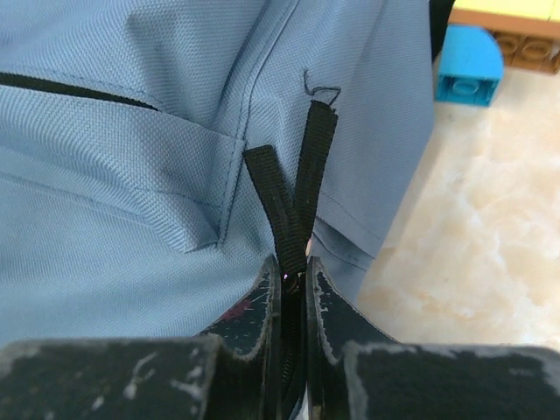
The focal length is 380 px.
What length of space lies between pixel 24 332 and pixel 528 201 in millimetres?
249

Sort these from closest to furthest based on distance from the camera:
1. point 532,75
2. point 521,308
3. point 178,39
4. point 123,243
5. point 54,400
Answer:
point 54,400 < point 178,39 < point 123,243 < point 521,308 < point 532,75

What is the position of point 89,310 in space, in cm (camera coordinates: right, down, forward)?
(-7.7, 4.1, 15.8)

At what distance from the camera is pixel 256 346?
6.9 centimetres

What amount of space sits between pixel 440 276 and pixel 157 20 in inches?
6.98

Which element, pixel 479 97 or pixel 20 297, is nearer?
pixel 20 297

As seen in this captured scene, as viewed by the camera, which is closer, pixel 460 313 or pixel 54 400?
pixel 54 400

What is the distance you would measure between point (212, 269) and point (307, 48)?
0.288ft

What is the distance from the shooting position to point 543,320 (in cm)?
18.0

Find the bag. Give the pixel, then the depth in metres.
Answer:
[95,193], 0.147 metres

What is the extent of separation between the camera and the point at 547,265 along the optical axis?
0.607 feet

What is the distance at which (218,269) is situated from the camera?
0.473 feet

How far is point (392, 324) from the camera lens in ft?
0.668

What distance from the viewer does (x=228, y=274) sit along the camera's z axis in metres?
0.144

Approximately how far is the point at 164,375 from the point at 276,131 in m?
0.106

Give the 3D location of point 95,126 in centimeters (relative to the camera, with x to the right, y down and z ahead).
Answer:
(-5.7, -2.6, 12.1)

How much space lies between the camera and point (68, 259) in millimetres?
157

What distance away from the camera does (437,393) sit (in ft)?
0.099
